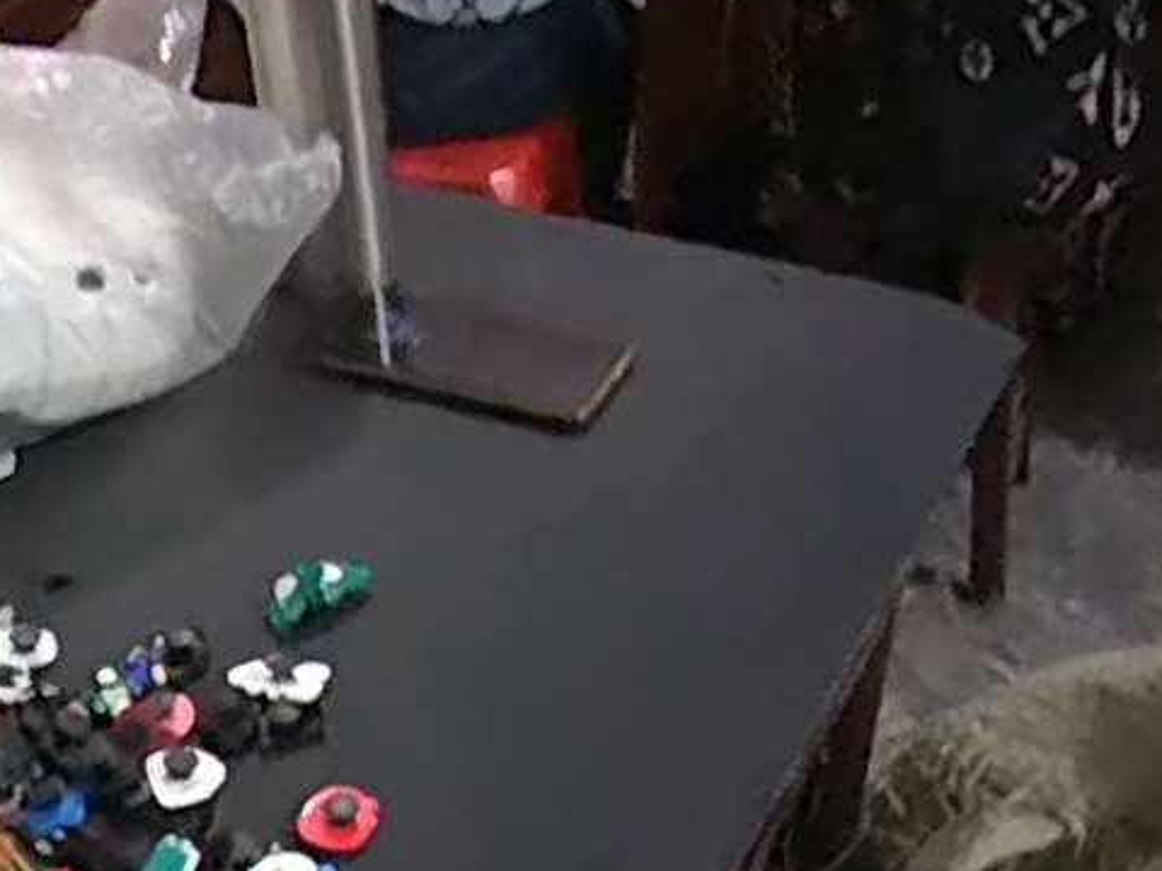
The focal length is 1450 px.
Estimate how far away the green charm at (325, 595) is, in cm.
56.6
